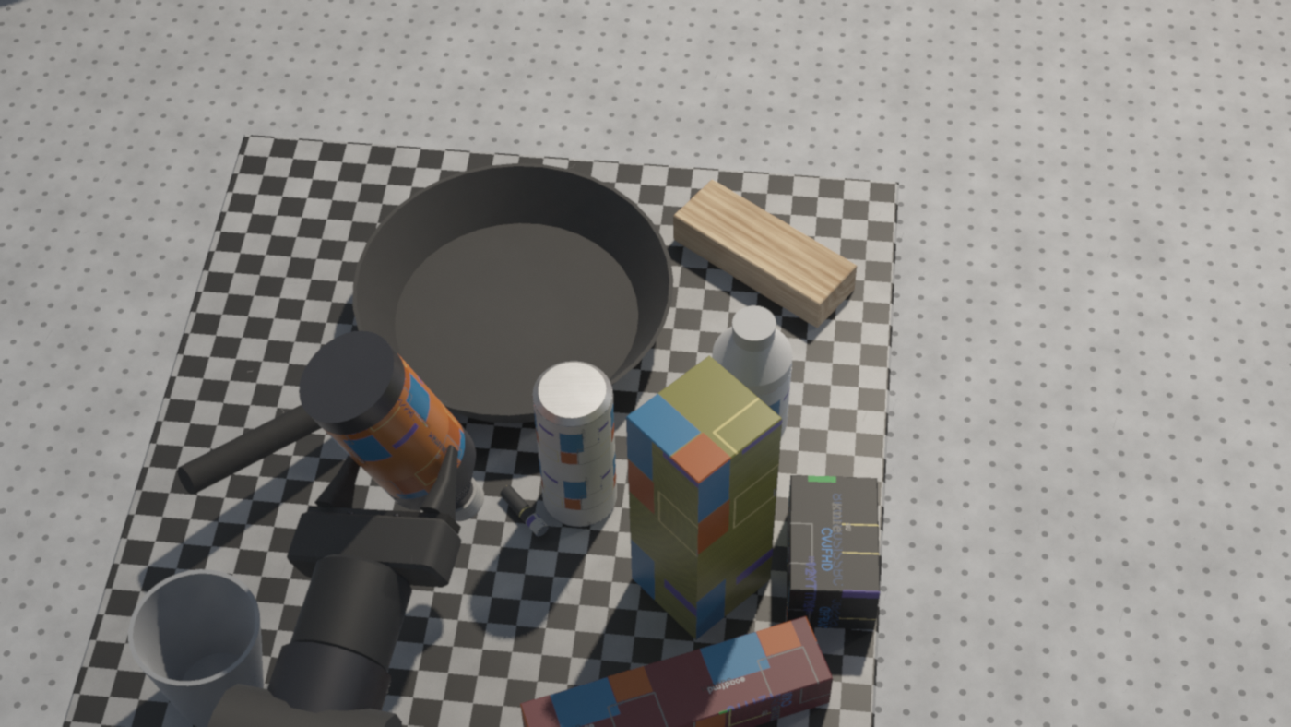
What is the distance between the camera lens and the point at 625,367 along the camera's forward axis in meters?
1.463

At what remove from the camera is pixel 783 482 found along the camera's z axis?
1437 millimetres

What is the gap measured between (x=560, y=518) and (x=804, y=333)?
248 millimetres

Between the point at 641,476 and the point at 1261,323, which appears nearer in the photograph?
the point at 641,476

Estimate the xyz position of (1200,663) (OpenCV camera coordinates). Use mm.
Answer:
(574, 310, 2065)

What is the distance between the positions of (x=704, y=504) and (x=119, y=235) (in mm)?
1395

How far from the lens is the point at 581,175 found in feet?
5.097

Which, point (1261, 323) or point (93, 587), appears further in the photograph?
point (1261, 323)

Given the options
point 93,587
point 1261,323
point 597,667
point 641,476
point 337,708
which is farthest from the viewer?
point 1261,323

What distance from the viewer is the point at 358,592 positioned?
1.196 m

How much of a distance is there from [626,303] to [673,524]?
0.984ft

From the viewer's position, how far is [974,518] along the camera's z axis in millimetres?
2171

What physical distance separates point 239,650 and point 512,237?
15.90 inches

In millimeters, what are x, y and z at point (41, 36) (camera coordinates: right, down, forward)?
(-795, -430, 2628)

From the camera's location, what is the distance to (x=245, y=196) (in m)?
1.605

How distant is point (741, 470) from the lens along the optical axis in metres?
1.237

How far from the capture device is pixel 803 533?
1352 millimetres
